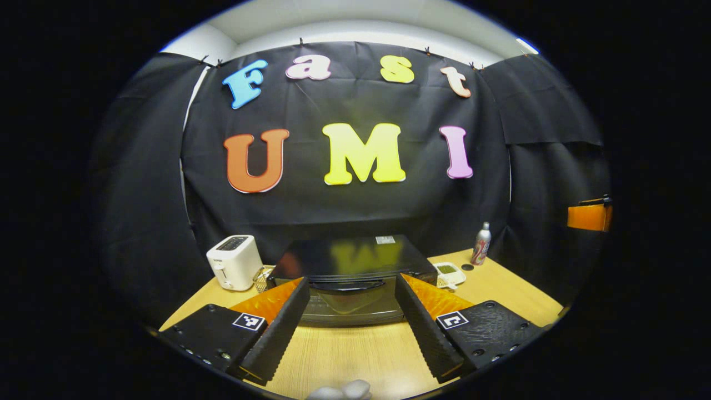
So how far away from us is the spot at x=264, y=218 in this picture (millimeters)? About 632 millimeters.
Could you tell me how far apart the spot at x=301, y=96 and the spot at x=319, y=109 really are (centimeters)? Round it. About 12 centimeters.
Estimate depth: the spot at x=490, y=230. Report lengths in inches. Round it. About 29 inches.
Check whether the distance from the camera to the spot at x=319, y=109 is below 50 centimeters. No.
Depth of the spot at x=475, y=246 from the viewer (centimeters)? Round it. About 50 centimeters.
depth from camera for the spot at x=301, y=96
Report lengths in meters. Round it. About 0.61 meters.
